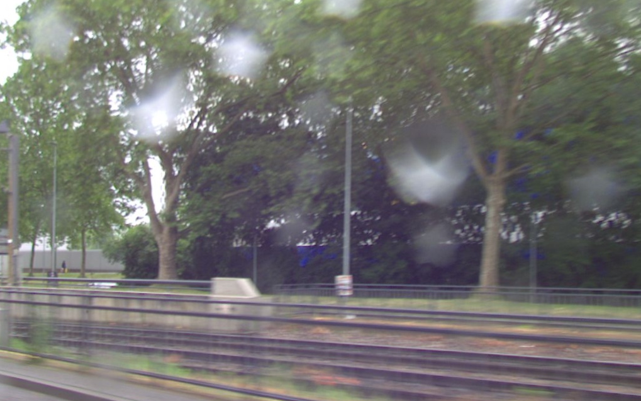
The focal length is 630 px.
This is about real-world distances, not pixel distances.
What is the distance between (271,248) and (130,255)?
1255 centimetres

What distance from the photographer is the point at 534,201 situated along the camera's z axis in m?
34.4

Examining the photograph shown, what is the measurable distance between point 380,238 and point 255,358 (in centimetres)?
3637

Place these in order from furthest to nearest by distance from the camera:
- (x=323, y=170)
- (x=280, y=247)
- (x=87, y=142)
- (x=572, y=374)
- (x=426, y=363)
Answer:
(x=280, y=247)
(x=87, y=142)
(x=323, y=170)
(x=426, y=363)
(x=572, y=374)

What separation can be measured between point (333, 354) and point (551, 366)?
12.9ft

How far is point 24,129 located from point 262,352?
36723 millimetres

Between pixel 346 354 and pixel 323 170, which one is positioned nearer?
pixel 346 354

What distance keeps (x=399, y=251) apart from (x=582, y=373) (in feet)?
94.9

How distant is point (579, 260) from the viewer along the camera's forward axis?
3237 centimetres

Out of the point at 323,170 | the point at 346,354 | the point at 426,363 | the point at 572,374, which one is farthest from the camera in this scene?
the point at 323,170

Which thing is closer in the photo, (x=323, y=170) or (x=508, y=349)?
(x=508, y=349)

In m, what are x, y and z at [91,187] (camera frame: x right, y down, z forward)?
(-16.79, -0.93, 45.07)

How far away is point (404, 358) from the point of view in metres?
11.3

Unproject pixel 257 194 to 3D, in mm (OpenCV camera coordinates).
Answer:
(-4099, -354, 40587)

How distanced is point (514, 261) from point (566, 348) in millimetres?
30209

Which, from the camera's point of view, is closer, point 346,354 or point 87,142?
point 346,354

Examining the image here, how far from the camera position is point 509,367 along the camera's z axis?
10.3 metres

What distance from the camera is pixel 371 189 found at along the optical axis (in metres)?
45.1

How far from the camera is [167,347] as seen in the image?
14.7 metres

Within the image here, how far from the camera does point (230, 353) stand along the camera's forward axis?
13180mm

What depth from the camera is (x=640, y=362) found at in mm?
11419

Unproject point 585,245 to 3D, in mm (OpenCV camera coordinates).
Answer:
(13223, 2244, 32595)

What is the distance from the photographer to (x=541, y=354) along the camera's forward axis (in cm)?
1258
